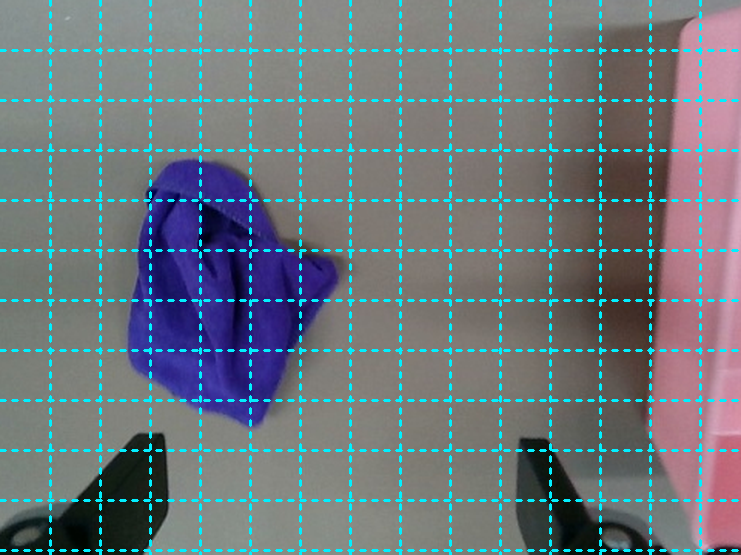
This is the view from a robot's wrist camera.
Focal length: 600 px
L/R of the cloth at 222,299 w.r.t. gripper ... left
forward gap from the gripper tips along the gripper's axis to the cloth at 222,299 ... 20.3 centimeters
